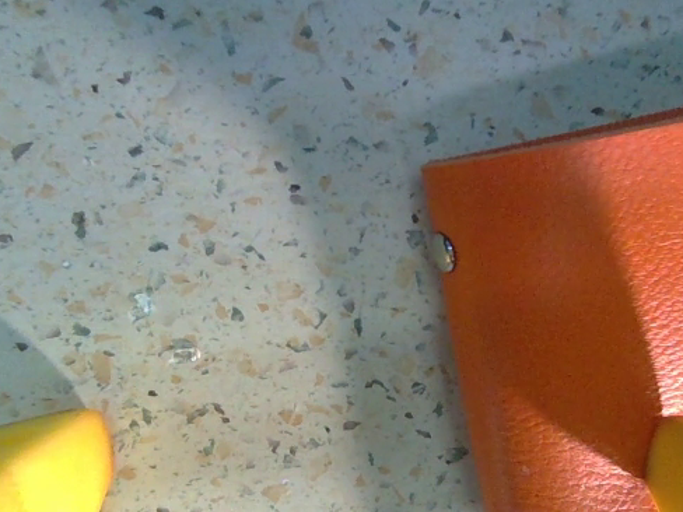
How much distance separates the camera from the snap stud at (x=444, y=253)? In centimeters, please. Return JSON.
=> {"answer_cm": 8.3}
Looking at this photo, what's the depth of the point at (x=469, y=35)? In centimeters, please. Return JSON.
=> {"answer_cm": 8.7}
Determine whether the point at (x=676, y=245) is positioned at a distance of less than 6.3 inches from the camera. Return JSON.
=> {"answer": true}
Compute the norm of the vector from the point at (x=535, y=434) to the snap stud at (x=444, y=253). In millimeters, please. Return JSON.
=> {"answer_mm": 32}
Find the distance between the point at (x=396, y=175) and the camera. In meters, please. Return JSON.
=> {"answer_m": 0.091}
